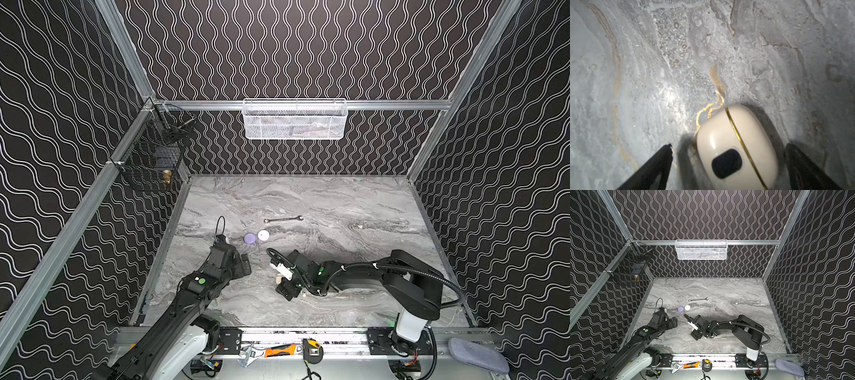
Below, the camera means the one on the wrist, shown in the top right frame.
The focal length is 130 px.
To line the gripper up with the cream charging case at x=736, y=151 in its own frame, it must move 1 centimeter up.
